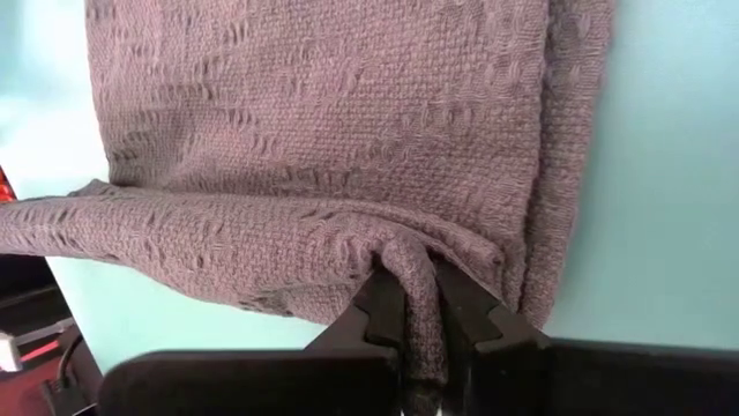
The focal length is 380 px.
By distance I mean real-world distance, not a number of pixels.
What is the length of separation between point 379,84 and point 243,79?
0.060 m

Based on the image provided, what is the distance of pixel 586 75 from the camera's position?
9.2cm

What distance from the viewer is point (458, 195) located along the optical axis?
0.112 metres

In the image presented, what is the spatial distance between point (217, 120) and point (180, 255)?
6.0cm

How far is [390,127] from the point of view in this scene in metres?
0.118

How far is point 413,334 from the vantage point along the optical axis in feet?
0.268

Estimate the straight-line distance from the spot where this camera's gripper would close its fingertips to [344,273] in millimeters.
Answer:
19

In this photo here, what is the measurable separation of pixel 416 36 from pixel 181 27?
10.2 centimetres

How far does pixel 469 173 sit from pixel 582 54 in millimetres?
41

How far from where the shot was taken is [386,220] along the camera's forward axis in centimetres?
11.1

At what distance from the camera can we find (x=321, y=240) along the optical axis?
4.26 inches

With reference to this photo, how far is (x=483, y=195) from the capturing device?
10.8 centimetres

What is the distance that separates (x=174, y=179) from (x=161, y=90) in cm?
4.0

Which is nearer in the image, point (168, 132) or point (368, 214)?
point (368, 214)

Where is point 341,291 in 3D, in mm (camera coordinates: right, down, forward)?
(-9, 25, 114)

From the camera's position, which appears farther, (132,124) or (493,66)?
(132,124)

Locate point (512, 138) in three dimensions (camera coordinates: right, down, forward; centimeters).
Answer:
(3.9, -2.0, 10.3)

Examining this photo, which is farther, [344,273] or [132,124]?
[132,124]

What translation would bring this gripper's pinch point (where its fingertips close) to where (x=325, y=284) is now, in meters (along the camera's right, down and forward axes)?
(-0.025, 0.004, 0.004)

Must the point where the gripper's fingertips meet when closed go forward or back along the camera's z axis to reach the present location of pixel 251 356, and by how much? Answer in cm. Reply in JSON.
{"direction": "back", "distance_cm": 7.4}

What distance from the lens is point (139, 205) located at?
0.474 feet

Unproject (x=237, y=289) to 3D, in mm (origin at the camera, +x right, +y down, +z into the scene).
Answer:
(-44, 26, 123)

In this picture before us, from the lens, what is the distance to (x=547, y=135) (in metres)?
0.101

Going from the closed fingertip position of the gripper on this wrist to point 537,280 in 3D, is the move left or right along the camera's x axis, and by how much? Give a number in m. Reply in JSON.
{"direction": "right", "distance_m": 0.037}

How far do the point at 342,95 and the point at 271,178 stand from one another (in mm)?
45
